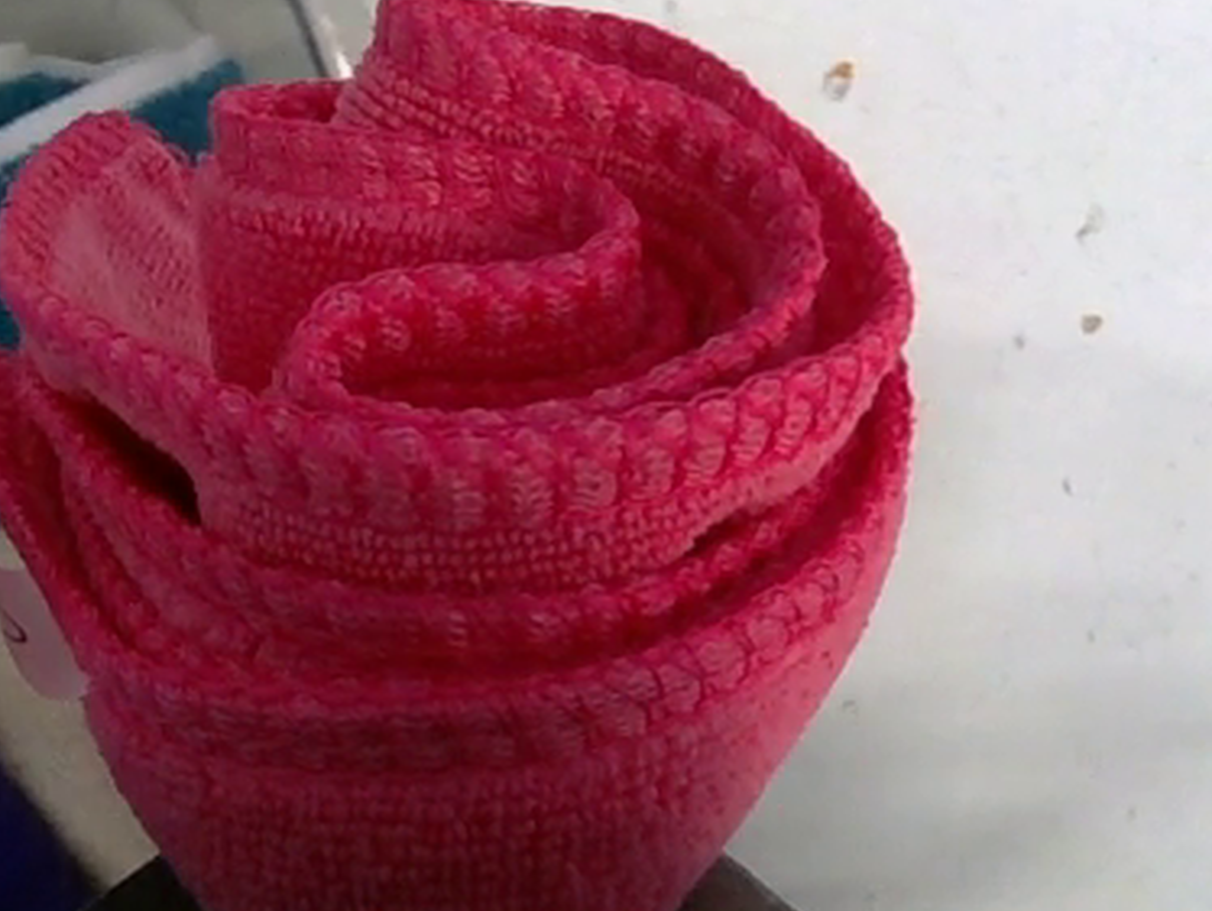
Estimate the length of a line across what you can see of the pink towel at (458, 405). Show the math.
Real size ≈ 6.6 cm
Edge pixels: (313, 82), (681, 898)
Size in the image = sqrt((681 - 313)^2 + (898 - 82)^2) = 895 px
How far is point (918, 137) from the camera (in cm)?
31.1
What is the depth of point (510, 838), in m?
0.07
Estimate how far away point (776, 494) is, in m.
0.07
